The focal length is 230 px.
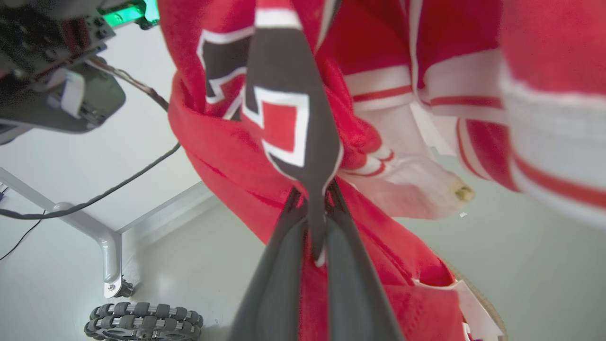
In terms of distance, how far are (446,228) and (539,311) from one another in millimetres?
228

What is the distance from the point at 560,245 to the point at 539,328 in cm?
21.1

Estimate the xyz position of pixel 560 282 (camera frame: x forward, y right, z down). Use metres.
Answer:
(0.444, 0.522, 0.233)

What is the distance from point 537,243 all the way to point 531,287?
4.60 inches

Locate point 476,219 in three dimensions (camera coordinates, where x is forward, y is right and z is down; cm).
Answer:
(59.5, 44.7, 13.4)

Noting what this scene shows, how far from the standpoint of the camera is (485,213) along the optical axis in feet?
1.973

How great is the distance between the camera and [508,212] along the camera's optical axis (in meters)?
0.585

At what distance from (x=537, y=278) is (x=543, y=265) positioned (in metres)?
0.037

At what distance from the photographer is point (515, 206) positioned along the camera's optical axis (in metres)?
0.594

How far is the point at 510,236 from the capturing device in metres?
0.541

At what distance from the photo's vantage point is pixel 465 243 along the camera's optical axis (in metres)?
0.556

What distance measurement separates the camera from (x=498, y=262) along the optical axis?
1.663ft

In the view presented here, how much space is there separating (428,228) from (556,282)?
0.853 feet

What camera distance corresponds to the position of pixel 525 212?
57.4cm

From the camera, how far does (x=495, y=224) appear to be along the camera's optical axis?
1.880 feet

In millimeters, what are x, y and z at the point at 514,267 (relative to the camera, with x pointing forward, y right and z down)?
(490, 458, 216)

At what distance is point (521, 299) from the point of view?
0.444 metres
